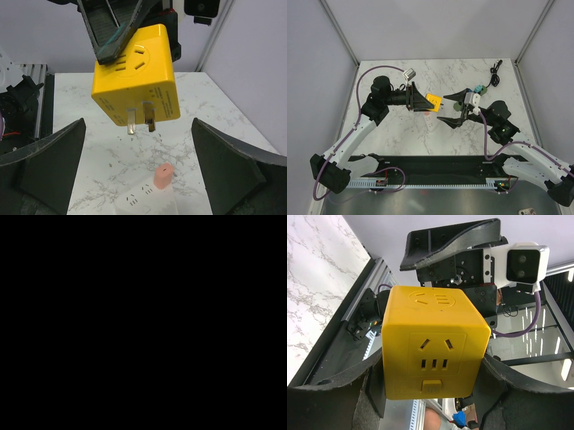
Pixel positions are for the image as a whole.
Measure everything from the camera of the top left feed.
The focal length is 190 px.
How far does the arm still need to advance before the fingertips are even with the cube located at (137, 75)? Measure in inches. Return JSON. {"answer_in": 0.6}
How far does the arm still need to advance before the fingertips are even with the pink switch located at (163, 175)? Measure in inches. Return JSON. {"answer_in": 2.2}
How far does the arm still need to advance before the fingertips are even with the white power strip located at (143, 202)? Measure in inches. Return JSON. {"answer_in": 0.4}
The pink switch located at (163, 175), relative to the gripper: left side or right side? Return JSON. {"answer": "right"}
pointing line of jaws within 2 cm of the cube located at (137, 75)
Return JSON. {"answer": false}
